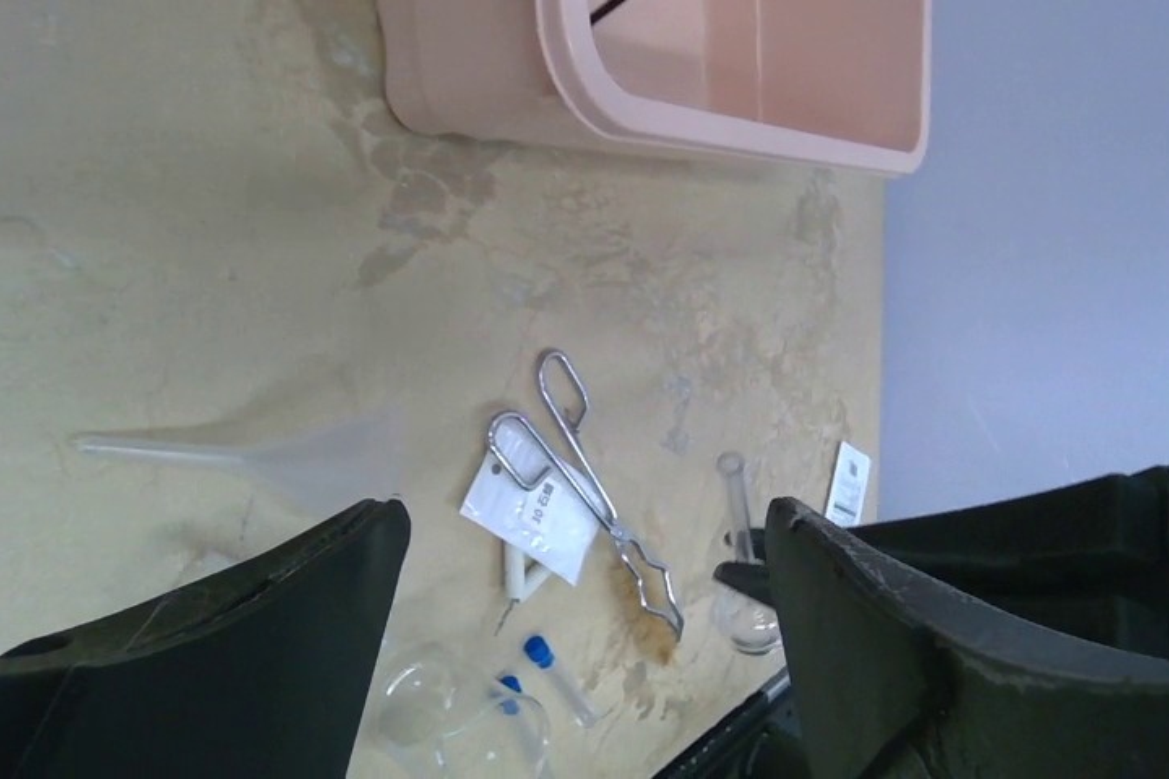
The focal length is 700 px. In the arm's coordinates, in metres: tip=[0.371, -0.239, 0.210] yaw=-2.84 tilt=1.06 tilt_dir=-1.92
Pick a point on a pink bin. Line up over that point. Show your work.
Pink bin: at (772, 80)
Spot straight below the gripper: (240, 437)
Error right in the picture ≈ 0.310 m
Error up in the picture ≈ 0.213 m
Picture right, in the arm's axes = (cos(yaw), sin(yaw)) = (cos(-2.84), sin(-2.84)) = (-0.955, -0.297)
Picture up, in the arm's axes = (-sin(yaw), cos(yaw)) = (0.297, -0.955)
Move = error right · picture right + error up · picture up = 0.310 · (-0.955, -0.297) + 0.213 · (0.297, -0.955) = (-0.233, -0.295) m
Target = tip + move = (0.371, -0.239) + (-0.233, -0.295) = (0.138, -0.534) m
Distance to move = √((-0.233)² + (-0.295)²) = 0.376 m
Lined up before the move (within 0.02 m)? 0.376 ≥ 0.02, so no
